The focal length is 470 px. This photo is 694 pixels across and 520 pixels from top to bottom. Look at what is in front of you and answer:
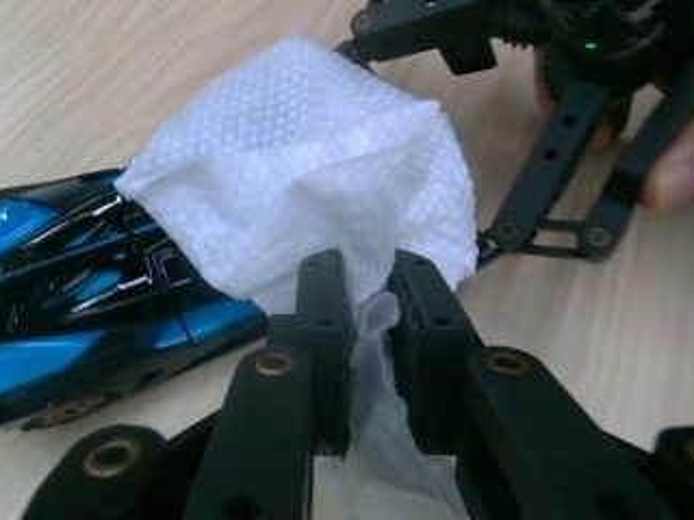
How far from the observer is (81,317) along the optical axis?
0.12m

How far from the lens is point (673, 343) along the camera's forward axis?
18.6 cm

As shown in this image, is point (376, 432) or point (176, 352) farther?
point (176, 352)

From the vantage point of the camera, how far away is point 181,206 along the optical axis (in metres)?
0.11

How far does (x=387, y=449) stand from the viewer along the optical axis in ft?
0.26

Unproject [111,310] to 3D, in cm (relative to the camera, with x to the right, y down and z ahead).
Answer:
(-6.1, 1.3, 11.7)

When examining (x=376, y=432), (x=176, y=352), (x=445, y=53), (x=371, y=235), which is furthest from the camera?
(x=445, y=53)

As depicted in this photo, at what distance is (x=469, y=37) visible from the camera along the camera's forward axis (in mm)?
161

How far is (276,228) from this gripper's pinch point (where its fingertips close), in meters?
0.03

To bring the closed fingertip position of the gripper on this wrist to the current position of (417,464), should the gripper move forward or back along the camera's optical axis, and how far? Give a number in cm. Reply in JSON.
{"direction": "back", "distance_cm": 3.5}

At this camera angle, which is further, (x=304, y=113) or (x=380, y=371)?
(x=304, y=113)

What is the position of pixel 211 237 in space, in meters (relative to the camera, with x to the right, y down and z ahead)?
(-0.031, -0.005, 0.106)

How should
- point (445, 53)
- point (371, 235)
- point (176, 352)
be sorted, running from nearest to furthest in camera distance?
1. point (371, 235)
2. point (176, 352)
3. point (445, 53)

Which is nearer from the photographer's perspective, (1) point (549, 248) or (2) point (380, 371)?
(2) point (380, 371)

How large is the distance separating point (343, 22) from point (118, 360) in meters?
0.19

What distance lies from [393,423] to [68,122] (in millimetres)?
166

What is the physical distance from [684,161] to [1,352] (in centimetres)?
17.7

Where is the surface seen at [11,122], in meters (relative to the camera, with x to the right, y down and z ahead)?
(-0.125, -0.051, 0.165)

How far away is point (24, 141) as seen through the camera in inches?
6.40

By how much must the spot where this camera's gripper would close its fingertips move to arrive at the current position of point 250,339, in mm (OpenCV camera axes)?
(-33, 18, 30)

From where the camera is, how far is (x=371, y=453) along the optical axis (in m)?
0.08

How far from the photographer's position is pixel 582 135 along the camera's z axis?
5.07 inches

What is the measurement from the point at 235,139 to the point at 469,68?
0.399ft

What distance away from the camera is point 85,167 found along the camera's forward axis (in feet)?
0.54

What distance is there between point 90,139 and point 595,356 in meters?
0.20

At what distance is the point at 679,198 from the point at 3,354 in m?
0.17

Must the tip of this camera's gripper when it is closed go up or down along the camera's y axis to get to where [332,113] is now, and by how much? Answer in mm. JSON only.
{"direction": "up", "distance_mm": 42}
